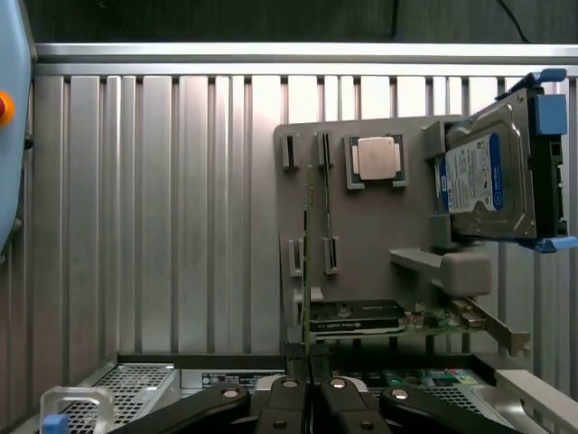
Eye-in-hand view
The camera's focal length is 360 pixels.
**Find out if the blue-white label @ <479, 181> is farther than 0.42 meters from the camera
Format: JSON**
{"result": false}

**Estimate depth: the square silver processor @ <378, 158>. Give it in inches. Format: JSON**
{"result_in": 14.4}

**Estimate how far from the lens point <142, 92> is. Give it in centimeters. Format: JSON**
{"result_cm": 39.2}

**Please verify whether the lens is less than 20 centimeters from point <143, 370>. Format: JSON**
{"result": false}

